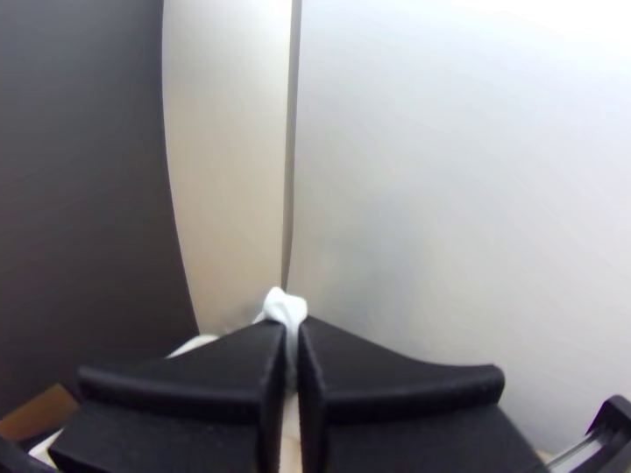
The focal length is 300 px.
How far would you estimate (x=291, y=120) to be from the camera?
0.632 m

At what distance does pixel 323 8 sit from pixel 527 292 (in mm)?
663

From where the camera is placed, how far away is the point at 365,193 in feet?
1.946

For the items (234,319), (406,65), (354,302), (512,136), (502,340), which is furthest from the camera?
(234,319)

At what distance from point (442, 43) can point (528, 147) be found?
21.6 centimetres

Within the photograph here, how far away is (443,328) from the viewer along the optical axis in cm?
58.4

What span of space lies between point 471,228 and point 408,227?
0.125 metres

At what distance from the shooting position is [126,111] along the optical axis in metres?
0.771

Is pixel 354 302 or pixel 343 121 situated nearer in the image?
pixel 343 121

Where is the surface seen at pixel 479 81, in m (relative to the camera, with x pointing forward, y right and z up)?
(0.385, 0.267, 0.247)

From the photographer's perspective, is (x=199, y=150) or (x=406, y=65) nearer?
(x=406, y=65)

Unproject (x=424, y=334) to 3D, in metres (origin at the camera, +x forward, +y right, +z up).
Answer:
(0.618, 0.246, -0.215)

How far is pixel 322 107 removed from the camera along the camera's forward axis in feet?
1.892

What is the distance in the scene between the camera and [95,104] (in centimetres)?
67.0

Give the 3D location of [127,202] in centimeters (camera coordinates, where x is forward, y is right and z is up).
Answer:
(88.7, -63.9, 11.9)

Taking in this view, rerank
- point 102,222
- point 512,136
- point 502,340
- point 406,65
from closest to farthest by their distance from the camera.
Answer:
point 512,136, point 406,65, point 502,340, point 102,222

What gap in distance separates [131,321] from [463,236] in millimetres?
1209

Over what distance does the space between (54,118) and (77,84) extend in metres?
0.122

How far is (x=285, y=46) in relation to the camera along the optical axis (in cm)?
56.5

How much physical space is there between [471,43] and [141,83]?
3.050 ft

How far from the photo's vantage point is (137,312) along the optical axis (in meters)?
1.056

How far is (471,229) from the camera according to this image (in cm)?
48.6

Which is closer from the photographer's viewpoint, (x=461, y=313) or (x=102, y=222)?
(x=461, y=313)
